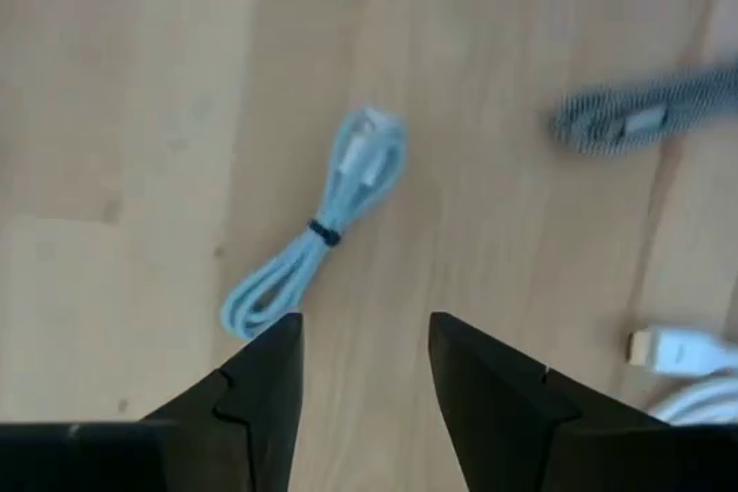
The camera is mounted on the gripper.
**Give the depth of the white plug at [679, 350] relative to the camera.**
7.5 in

**What left-right shift would put the TCP in line with the white plug at [679, 350]?**
5.7 in right

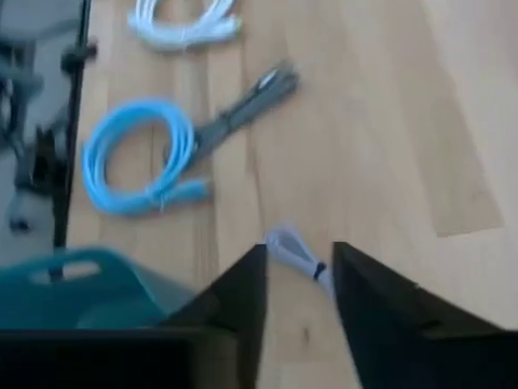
**Give the depth of the blue bin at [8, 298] relative to the camera.**
10.7 in

**What left-right shift would put the TCP in line with the blue bin?**
8.4 in left

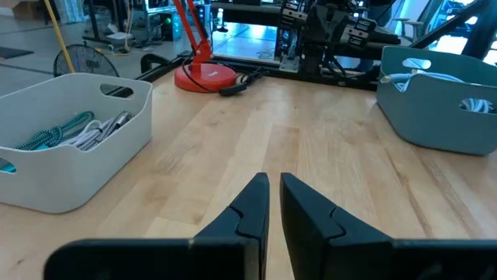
**Give the depth of the blue bin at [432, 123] relative to the camera.**
17.0 in

**What left-right shift would put the TCP in line with the blue bin?**
11.5 in right

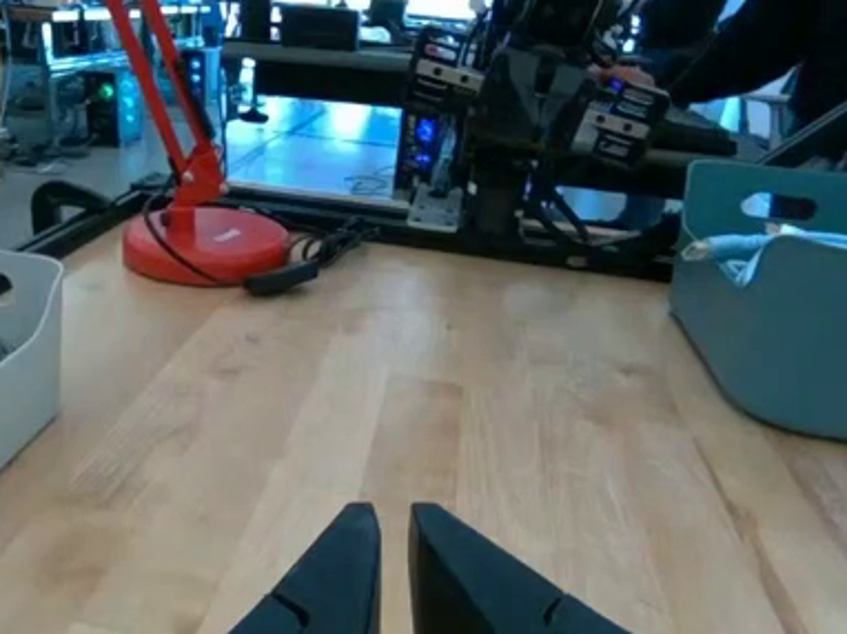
**Give the depth of the blue bin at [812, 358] relative to the camera.**
17.0 in

**What left-right shift would put the TCP in line with the blue bin?**
11.3 in right

